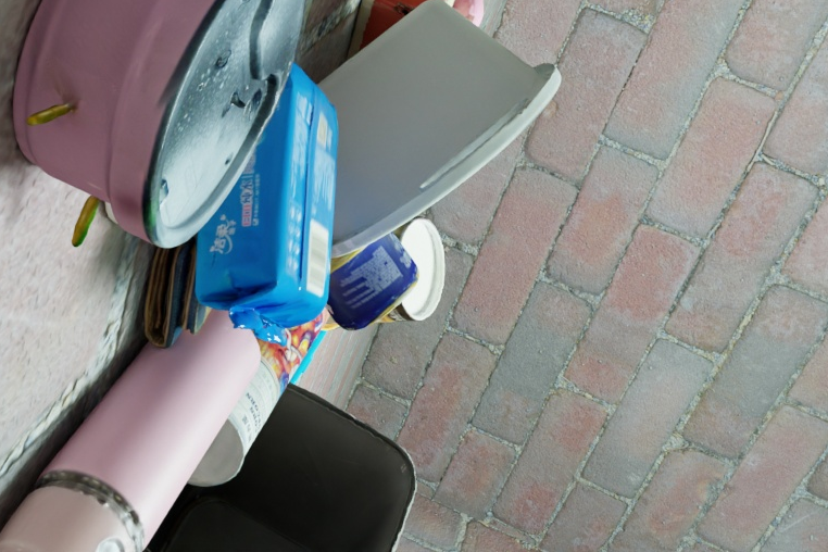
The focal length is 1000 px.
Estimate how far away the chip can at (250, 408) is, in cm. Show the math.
Edges: (325, 308), (213, 486)
Physical size across the line of sight ≈ 16.4 cm
Apparent size = sqrt((325 - 213)^2 + (486 - 308)^2) = 210 px
Depth = focal length * physical size / apparent size = 1000 * 16.4 / 210 = 78.1 cm
